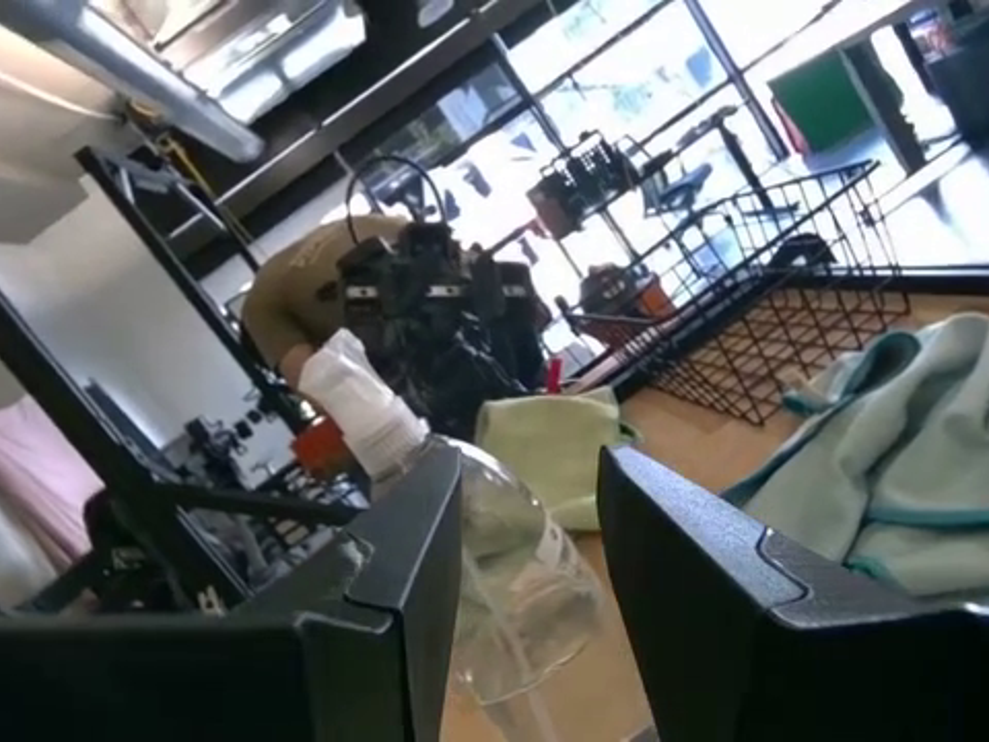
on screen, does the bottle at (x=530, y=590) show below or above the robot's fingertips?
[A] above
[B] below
[B]
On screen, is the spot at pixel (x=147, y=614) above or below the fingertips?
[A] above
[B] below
[B]
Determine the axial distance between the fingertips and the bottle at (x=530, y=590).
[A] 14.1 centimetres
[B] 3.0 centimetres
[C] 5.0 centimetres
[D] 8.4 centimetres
[A]
